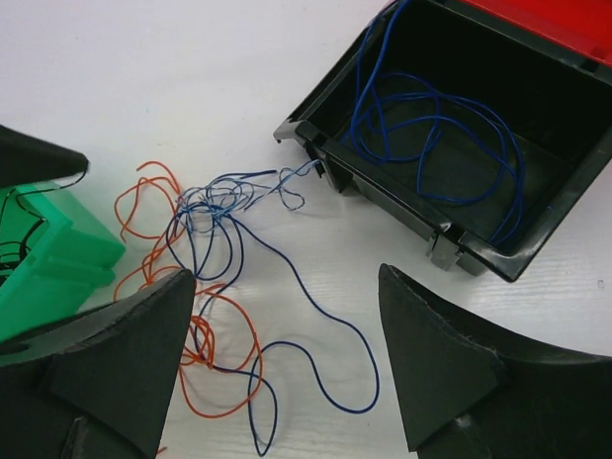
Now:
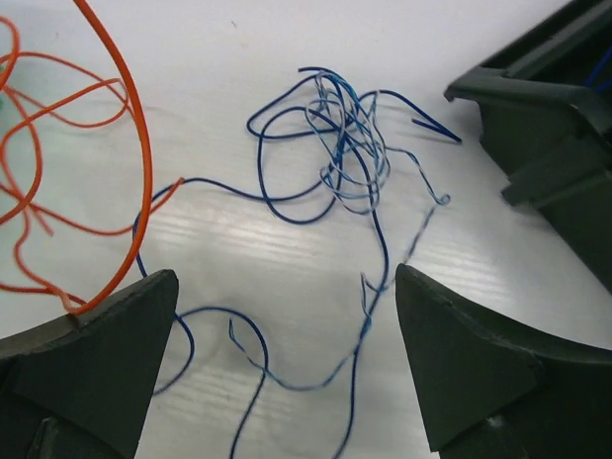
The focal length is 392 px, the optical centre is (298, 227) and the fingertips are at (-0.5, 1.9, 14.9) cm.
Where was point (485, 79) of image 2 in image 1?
[284, 126]
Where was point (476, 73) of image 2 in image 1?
[283, 124]
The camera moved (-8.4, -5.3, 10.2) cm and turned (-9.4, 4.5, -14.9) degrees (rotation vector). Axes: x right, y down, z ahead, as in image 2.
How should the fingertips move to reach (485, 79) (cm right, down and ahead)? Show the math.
Match in image 1: (284, 126)
Lens distortion: small
With the camera's turn undone = (284, 126) rotated by (9.4, -4.5, 14.9) degrees = (288, 50)
Parallax in x = 288 − 485 = -197 px
Pixels from centre = 288 − 298 = -10 px
Depth = (focal length × move right − pixels from centre × move ahead) ÷ parallax = (392 × (-8.4) − (-10) × 10.2) ÷ (-197) = (-3292.8 − (-102)) ÷ (-197) = -3190.8 ÷ (-197) = 16.2 cm
Right of the camera = (x − centre x) × depth ÷ focal length = (485 − 298) × 16.2 ÷ 392 = 7.7 cm
Down from the camera = (y − centre y) × depth ÷ focal length = (79 − 227) × 16.2 ÷ 392 = -6.1 cm
From the fingertips = (right, down, depth) − fingertips = (7.7, -6.1, 16.2) − (-0.5, 1.9, 14.9) = (8.2, -8.0, 1.3) cm
Between the fingers? no
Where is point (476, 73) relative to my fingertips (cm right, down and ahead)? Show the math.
Match in image 1: (283, 124)
Lens distortion: small
With the camera's turn undone = (283, 124) rotated by (9.4, -4.5, 14.9) degrees = (288, 47)
Parallax in x = 288 − 476 = -188 px
Pixels from centre = 288 − 298 = -10 px
Depth = (focal length × move right − pixels from centre × move ahead) ÷ parallax = (392 × (-8.4) − (-10) × 10.2) ÷ (-188) = (-3292.8 − (-102)) ÷ (-188) = -3190.8 ÷ (-188) = 17.0 cm
Right of the camera = (x − centre x) × depth ÷ focal length = (476 − 298) × 17.0 ÷ 392 = 7.7 cm
Down from the camera = (y − centre y) × depth ÷ focal length = (73 − 227) × 17.0 ÷ 392 = -6.7 cm
From the fingertips = (right, down, depth) − fingertips = (7.7, -6.7, 17.0) − (-0.5, 1.9, 14.9) = (8.2, -8.6, 2.1) cm
Between the fingers? no
